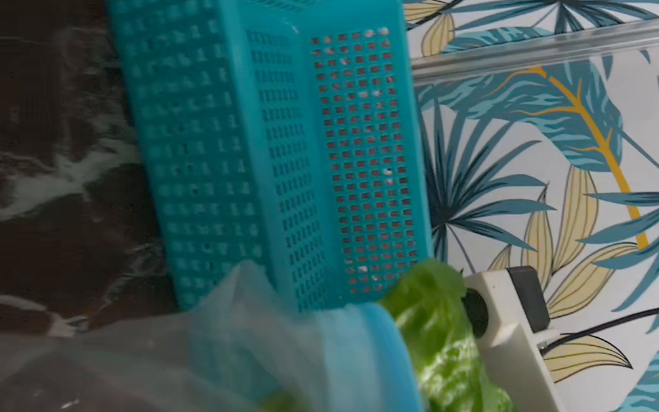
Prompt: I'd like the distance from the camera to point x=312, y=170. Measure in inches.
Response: 18.2 in

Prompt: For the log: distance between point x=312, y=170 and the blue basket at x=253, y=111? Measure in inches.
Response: 9.6 in

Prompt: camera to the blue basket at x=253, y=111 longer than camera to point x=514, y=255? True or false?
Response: false

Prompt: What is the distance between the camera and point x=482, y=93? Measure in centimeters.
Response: 77.1 cm

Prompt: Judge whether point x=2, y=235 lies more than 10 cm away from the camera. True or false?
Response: true

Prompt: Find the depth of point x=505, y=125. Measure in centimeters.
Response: 73.9 cm

